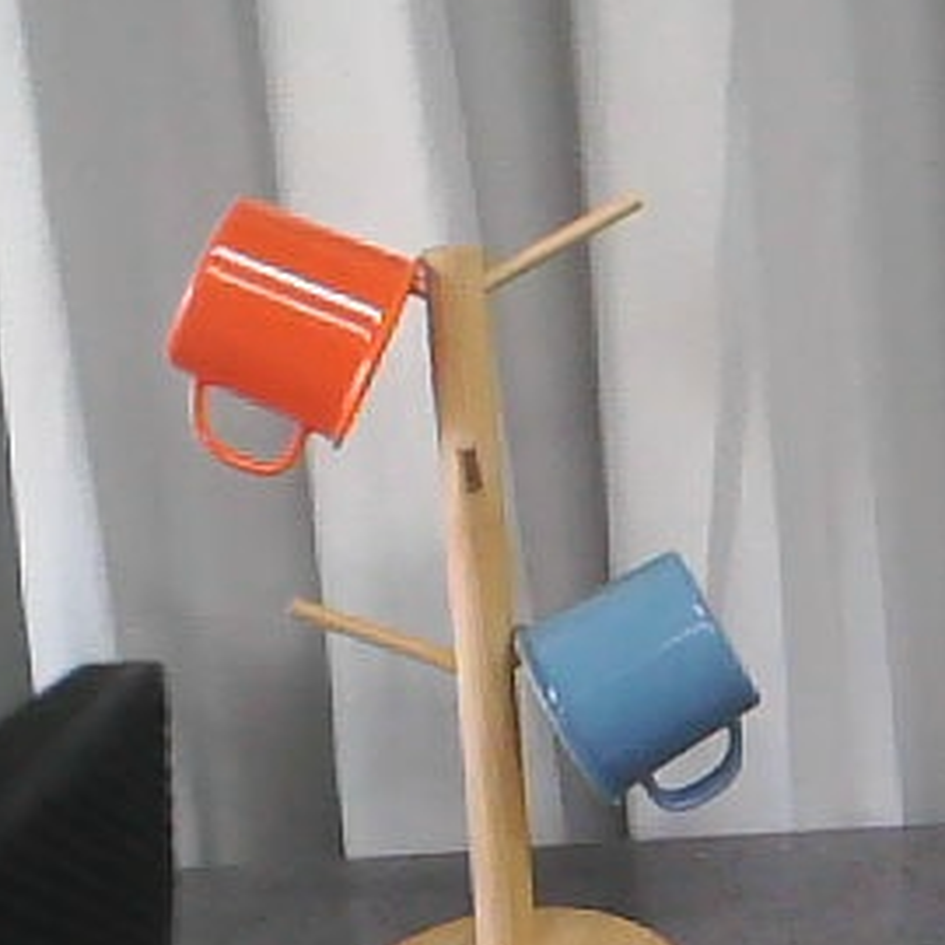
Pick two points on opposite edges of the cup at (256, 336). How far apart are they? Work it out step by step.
Physical size ≈ 6.9 cm
Edges: (180, 305), (368, 381)
Size in the image = √((368 − 180)² + (381 − 305)²) = 203 px
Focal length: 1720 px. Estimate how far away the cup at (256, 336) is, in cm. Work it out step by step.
Depth = focal length × physical size ÷ size in the image = 1720 × 6.9 ÷ 203 = 58.5 cm
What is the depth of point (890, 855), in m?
0.77
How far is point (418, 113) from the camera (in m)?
0.74
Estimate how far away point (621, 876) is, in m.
0.77
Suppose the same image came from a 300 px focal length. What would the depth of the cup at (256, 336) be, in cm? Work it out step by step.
Depth = focal length × physical size ÷ size in the image = 300 × 6.9 ÷ 203 = 10.2 cm
